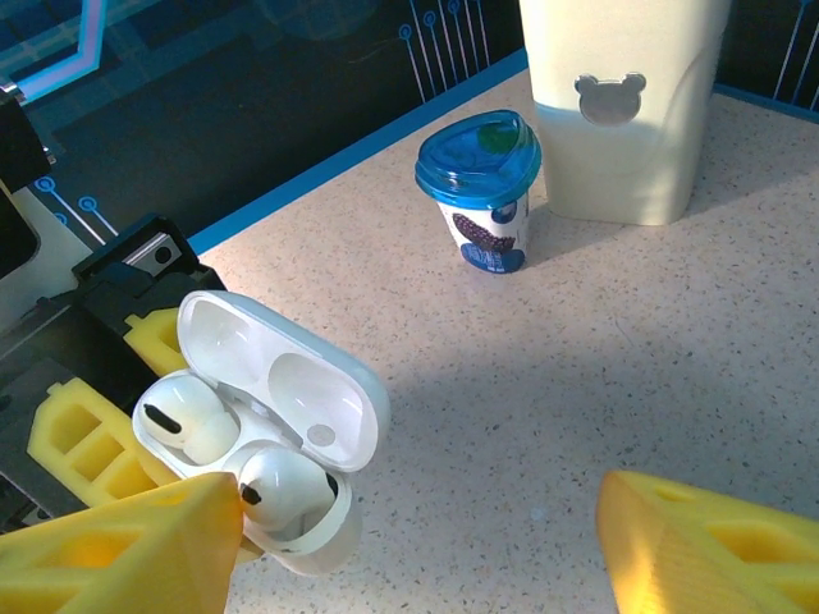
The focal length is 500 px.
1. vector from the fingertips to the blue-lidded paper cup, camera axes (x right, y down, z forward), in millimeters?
(48, -142, 274)
